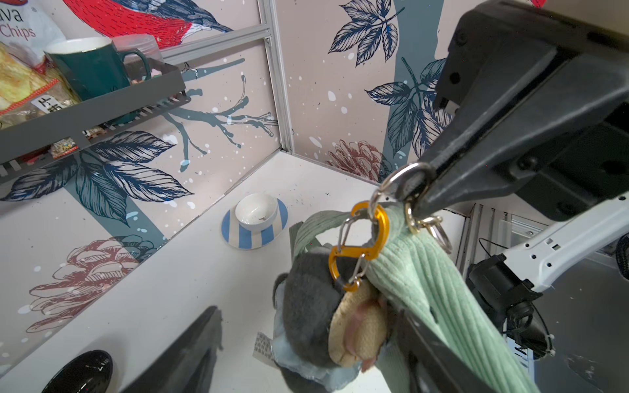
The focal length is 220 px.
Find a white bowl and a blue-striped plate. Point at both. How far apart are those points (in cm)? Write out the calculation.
White bowl: at (256, 209), depth ≈ 67.2 cm
Blue-striped plate: at (245, 239), depth ≈ 63.3 cm
Difference across the image ≈ 8.1 cm
Depth difference = 67.2 - 63.3 = 3.9 cm
Straight-line distance = sqrt(difference across the image^2 + depth difference^2) = sqrt(8.1^2 + 3.9^2) = 9.0 cm
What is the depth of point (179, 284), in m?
0.561
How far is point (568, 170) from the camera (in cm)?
10.9
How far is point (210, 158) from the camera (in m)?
0.763
